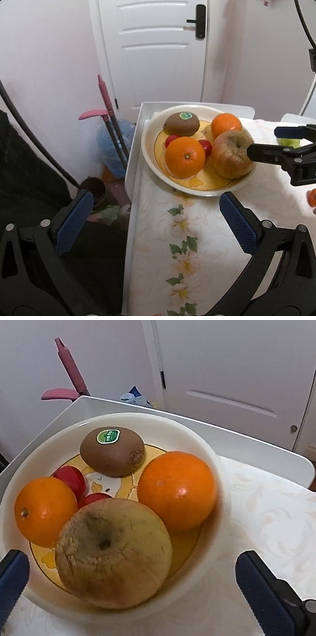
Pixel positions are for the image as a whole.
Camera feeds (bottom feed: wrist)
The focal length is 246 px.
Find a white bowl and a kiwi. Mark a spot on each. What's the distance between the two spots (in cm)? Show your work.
White bowl: pixel (10, 531), depth ~ 19.4 cm
Kiwi: pixel (112, 451), depth ~ 21.1 cm
Gap in the image plane ~ 11.3 cm
Depth gap = 21.1 - 19.4 = 1.7 cm
Total distance = sqrt(gap in the image plane**2 + depth gap**2) = sqrt(11.3**2 + 1.7**2) = 11.4 cm
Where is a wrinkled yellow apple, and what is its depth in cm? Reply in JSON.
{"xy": [114, 555], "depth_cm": 12.5}
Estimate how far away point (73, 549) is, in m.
0.131
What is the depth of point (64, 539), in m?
0.137
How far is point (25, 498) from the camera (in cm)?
17.8
